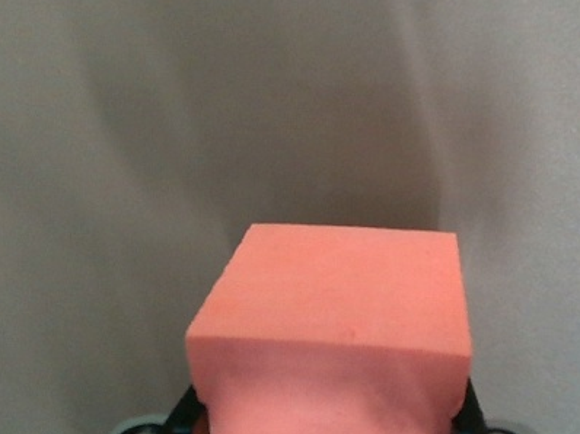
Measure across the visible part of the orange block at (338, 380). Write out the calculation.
Actual size ≈ 5.9 cm
Opposite edges: (193, 380), (467, 380)
Size in pixels = 467 − 193 = 274 px
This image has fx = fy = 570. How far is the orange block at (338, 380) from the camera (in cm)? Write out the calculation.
Depth = focal length × actual size ÷ size in pixels = 570 × 5.9 ÷ 274 = 12.3 cm
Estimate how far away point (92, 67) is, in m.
0.20
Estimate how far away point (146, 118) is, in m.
0.20
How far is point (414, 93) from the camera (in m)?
0.17
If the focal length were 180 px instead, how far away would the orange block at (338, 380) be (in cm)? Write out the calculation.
Depth = focal length × actual size ÷ size in pixels = 180 × 5.9 ÷ 274 = 3.9 cm
